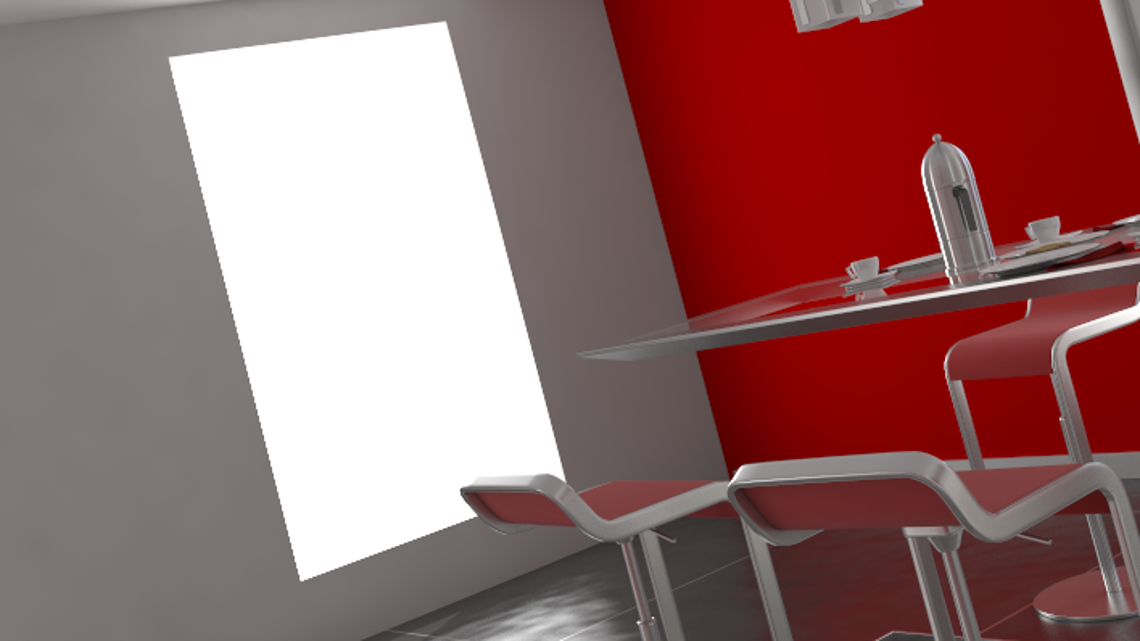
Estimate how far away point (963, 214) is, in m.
2.92
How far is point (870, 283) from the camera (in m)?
3.29
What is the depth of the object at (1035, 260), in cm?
256.0
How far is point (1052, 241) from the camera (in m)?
3.00
